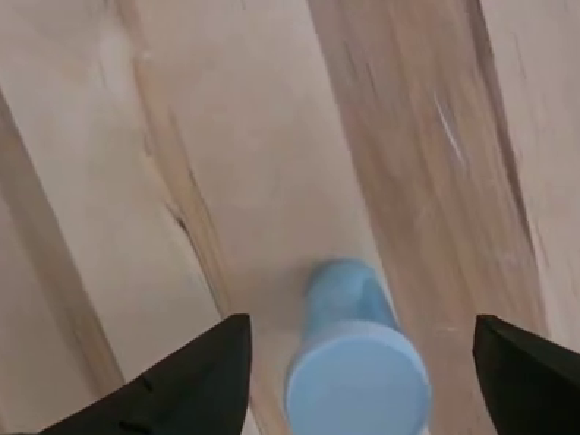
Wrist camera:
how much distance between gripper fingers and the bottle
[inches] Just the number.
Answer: 1.0
